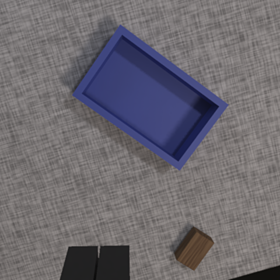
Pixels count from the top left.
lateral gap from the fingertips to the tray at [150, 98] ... right by 0.033 m
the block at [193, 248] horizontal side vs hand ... right
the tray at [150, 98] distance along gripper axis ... 0.272 m
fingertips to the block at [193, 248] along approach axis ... 0.229 m
